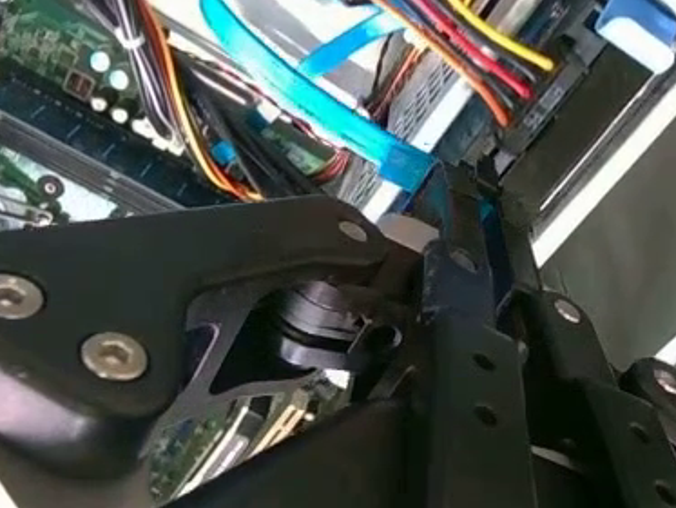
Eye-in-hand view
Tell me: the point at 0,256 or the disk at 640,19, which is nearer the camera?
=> The point at 0,256.
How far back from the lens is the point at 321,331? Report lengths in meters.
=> 0.109 meters.
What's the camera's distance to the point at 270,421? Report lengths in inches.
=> 15.5 inches.
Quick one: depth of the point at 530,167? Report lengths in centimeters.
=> 16.6 centimeters.
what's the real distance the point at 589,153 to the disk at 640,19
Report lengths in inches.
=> 1.3 inches.
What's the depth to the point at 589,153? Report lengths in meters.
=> 0.162 meters.
